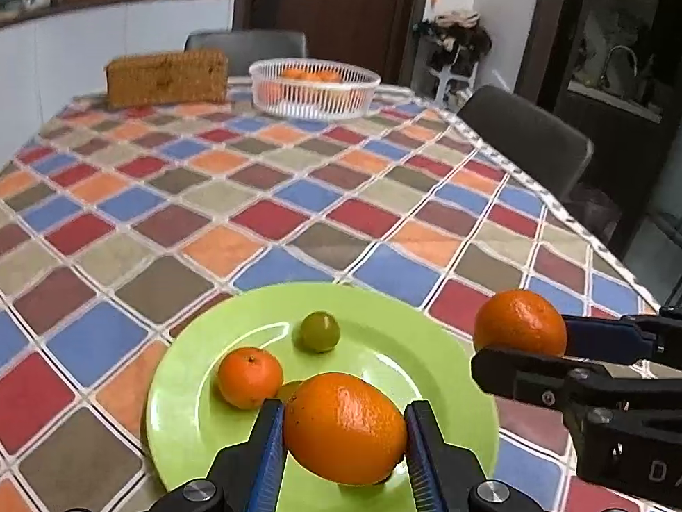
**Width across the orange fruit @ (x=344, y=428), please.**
About 3.3 centimeters

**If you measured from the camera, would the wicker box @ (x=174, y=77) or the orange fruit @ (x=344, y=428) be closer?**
The orange fruit

